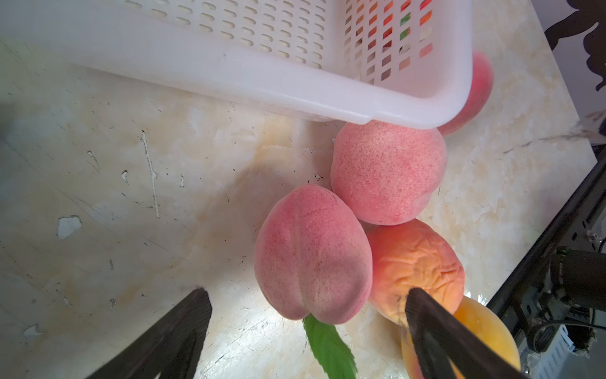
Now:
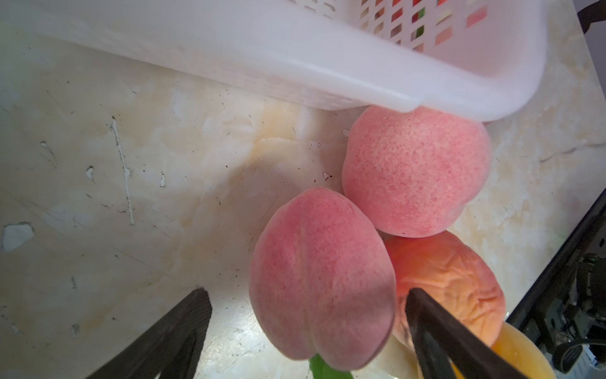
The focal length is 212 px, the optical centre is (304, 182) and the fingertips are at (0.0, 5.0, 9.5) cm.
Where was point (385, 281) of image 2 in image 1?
[360, 252]
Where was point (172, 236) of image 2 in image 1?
[190, 227]
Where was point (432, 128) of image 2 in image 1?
[395, 135]
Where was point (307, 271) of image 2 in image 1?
[299, 245]
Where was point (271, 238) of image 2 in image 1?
[272, 223]
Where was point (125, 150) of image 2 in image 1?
[152, 157]
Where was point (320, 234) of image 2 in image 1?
[309, 217]
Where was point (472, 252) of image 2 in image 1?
[438, 236]
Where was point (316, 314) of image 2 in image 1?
[306, 277]
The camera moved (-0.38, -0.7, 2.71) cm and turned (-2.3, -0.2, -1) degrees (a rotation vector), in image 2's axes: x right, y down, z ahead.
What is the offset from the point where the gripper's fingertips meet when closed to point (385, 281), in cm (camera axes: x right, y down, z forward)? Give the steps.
In image 1: (360, 252)
Lens distortion: small
With the camera's turn undone = (360, 252) rotated by (2.3, 0.2, 1) degrees = (359, 244)
Disparity in y = 244 - 281 = -37 px
Pixels from centre = 244 - 182 = 62 px
Depth = (focal length * move down - pixels from centre * move ahead) / disparity = (212 * (-0.7) - 62 * 2.71) / (-37) = (-148.4 - 168.02) / (-37) = -316.42 / (-37) = 8.6 cm
Right of the camera: about 3.2 cm
Down from the camera: about 3.7 cm
Offset = (right, down, depth) - fingertips = (3.2, 3.7, 8.6) - (0.0, 5.0, 9.5) = (3.2, -1.3, -0.9) cm
Between the fingers? maybe
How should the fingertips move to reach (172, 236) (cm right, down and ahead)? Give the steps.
In image 1: (190, 227)
Lens distortion: small
With the camera's turn undone = (190, 227) rotated by (2.3, 0.2, 1) degrees = (191, 216)
Disparity in y = 216 - 236 = -20 px
Pixels from centre = 216 - 182 = 34 px
Depth = (focal length * move down - pixels from centre * move ahead) / disparity = (212 * (-0.7) - 34 * 2.71) / (-20) = (-148.4 - 92.14) / (-20) = -240.54 / (-20) = 12.0 cm
Right of the camera: about -7.5 cm
Down from the camera: about 2.9 cm
Offset = (right, down, depth) - fingertips = (-7.5, 2.9, 12.0) - (0.0, 5.0, 9.5) = (-7.5, -2.1, 2.5) cm
Between the fingers? no
